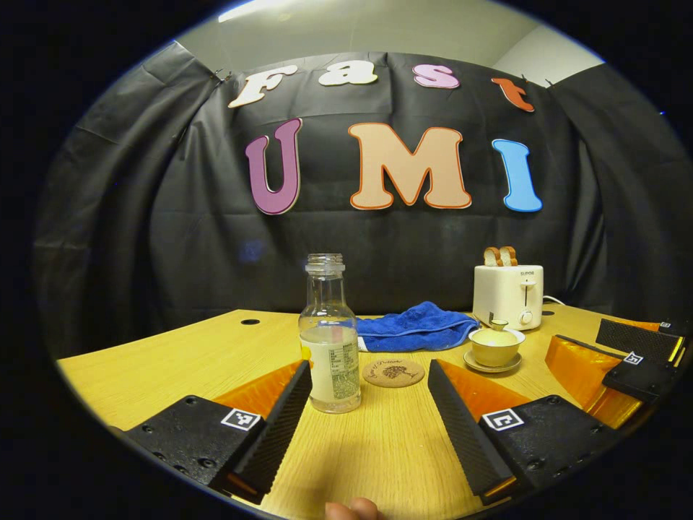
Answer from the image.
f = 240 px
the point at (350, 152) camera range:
23.5 inches
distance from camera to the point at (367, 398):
9.5 inches
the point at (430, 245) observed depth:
23.3 inches
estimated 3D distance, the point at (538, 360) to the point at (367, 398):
11.1 inches
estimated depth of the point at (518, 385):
7.9 inches
